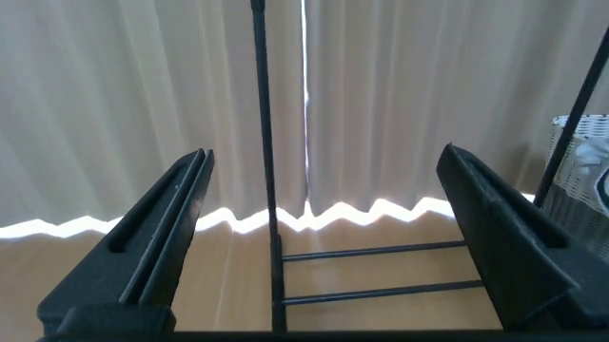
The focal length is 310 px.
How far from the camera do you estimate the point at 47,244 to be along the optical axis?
3.660ft

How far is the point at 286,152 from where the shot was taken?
40.37 inches

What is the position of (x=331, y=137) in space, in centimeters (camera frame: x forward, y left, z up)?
(101.2, -10.0, 10.3)

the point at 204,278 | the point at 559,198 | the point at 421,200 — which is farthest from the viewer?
the point at 421,200

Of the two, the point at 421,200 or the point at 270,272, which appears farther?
the point at 421,200

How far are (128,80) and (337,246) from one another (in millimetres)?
826

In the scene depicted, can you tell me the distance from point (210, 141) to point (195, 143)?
1.91 inches

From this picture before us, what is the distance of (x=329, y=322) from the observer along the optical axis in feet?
2.73

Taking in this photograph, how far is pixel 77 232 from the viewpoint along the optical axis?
1162 mm

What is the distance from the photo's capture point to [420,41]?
0.87m

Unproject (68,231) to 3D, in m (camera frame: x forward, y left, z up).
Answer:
(1.161, 0.865, -0.235)

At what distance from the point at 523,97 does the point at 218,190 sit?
1055 mm

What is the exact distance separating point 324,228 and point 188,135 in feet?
1.84

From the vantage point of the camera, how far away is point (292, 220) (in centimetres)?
115.2

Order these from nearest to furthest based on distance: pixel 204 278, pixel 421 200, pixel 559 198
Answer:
pixel 559 198, pixel 204 278, pixel 421 200

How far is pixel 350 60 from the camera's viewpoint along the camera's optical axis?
89.8 cm

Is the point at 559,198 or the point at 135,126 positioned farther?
the point at 135,126

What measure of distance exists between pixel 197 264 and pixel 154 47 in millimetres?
663

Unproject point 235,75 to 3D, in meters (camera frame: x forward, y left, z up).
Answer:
(0.868, 0.180, 0.260)

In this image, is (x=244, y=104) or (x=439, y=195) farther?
(x=439, y=195)

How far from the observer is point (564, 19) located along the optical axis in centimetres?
86.3

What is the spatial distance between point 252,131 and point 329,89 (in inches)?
10.70

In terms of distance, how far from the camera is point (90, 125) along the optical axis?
956 mm
